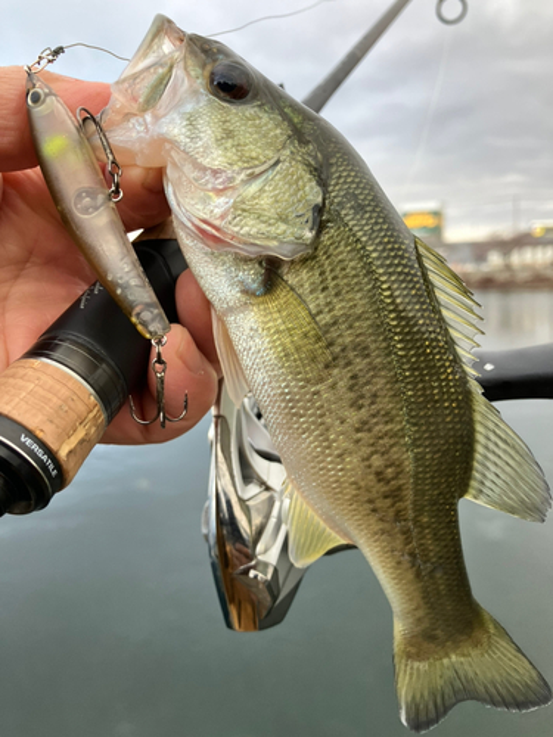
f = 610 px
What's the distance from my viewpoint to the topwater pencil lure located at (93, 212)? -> 12.9 cm
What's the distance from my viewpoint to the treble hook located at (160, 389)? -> 14.3 cm
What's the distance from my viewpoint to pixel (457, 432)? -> 16.2 cm
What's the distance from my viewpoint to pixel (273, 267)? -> 15.3 cm
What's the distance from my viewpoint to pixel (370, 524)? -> 16.4 cm
